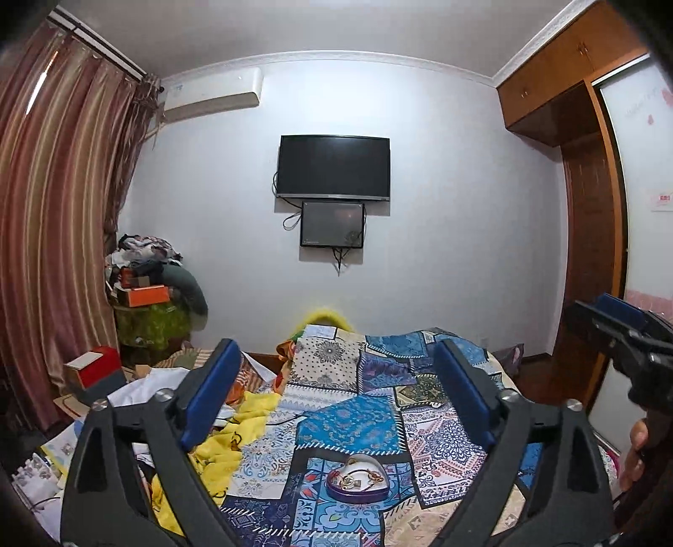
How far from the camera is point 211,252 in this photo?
168.1 centimetres

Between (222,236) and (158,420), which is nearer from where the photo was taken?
(158,420)

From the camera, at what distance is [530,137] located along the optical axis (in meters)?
1.602

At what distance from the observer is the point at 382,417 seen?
517mm

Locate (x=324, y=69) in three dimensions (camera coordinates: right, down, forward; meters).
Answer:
(-0.097, -1.574, 1.565)

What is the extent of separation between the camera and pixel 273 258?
1.692 metres

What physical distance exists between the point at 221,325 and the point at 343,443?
155.2 cm

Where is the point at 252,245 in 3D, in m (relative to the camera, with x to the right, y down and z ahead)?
(-0.574, -0.177, 1.682)

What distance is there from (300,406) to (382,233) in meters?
1.264

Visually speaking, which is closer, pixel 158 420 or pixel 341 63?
pixel 158 420

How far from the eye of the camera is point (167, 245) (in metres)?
1.478

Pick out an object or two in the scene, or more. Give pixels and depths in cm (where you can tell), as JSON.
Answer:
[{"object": "TV", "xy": [333, 165], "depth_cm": 156.8}, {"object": "red box", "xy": [94, 366]}, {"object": "yellow cloth", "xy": [235, 437], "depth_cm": 48.6}, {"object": "orange box", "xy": [147, 295], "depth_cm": 122.0}, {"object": "wooden wardrobe", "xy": [589, 235]}, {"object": "striped curtain", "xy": [54, 235]}]

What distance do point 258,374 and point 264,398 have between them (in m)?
0.420

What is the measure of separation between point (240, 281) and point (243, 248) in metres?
0.233

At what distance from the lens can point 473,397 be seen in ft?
0.273

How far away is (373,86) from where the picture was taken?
62.32 inches

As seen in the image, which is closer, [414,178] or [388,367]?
[388,367]

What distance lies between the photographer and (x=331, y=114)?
160.4 centimetres
